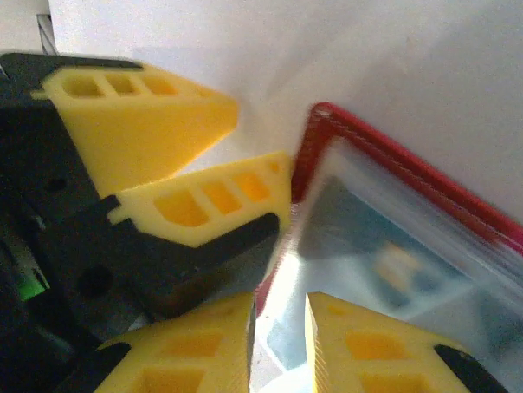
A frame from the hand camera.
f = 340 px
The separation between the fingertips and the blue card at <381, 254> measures 3.2 centimeters.
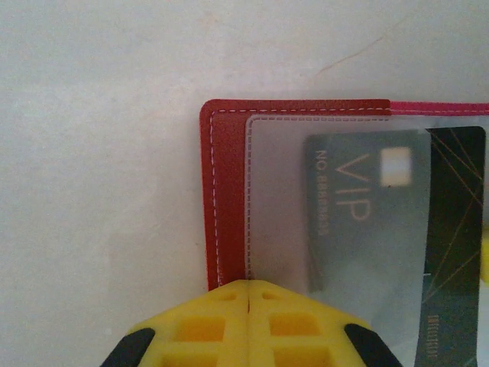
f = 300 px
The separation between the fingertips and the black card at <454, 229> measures 6.9 centimeters.
